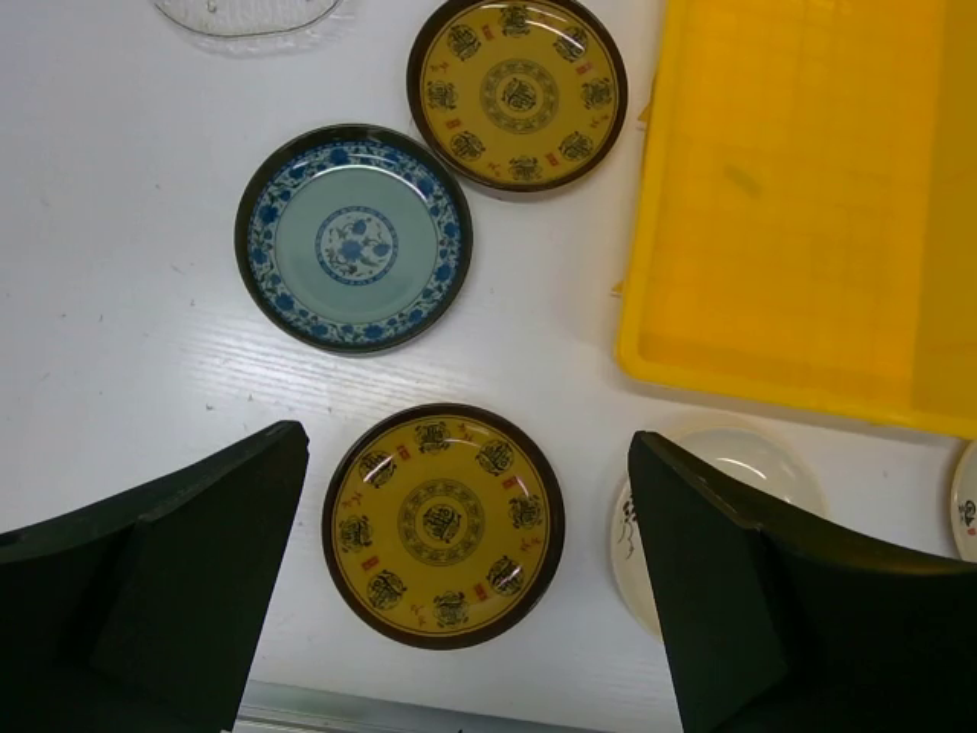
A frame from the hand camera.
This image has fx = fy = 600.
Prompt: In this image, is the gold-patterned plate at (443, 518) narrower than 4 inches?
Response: No.

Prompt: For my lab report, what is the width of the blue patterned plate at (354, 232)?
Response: Around 6.0 inches.

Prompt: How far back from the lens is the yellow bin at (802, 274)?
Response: Around 16.8 inches.

